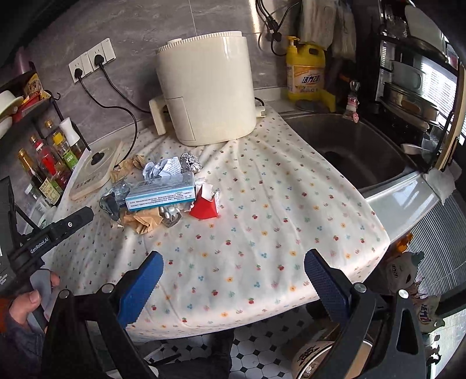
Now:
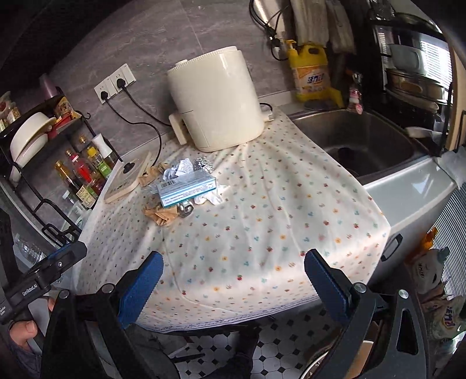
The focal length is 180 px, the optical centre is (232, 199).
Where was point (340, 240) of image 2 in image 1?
[350, 255]
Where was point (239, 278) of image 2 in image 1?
[250, 302]
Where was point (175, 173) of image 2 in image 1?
[159, 173]
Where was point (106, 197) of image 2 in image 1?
[72, 193]
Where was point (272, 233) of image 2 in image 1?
[281, 249]
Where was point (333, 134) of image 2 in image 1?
[320, 136]
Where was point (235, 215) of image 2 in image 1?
[235, 226]
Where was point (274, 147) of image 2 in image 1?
[270, 148]
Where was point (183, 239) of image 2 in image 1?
[173, 254]
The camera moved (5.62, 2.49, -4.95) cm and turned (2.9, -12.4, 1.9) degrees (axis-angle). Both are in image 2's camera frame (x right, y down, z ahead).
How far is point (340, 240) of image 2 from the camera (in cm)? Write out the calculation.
Match in image 1: (350, 255)
Lens distortion: too large to triangulate
Estimated depth ≈ 20.3 cm
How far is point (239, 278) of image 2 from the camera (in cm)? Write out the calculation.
Match in image 1: (250, 302)
Lens distortion: too large to triangulate
Estimated depth ≈ 22.2 cm
